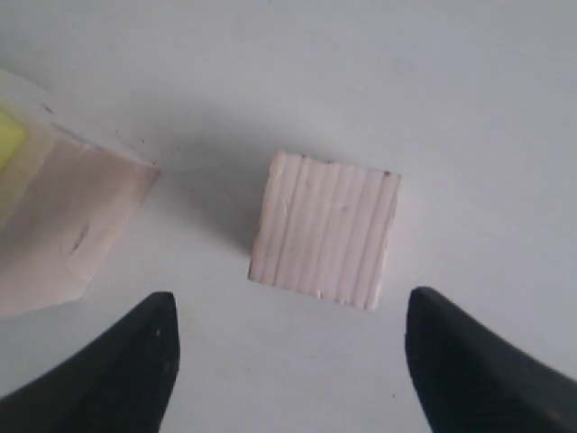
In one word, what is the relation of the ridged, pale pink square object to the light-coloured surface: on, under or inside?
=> On
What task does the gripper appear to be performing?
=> The gripper appears to be approaching a small block in order to pick it up.
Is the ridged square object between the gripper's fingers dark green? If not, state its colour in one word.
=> Pink
ok so the spot at pixel (205, 418) and the spot located at (326, 228), which one is further away from the camera in this shot
=> spot at pixel (205, 418)
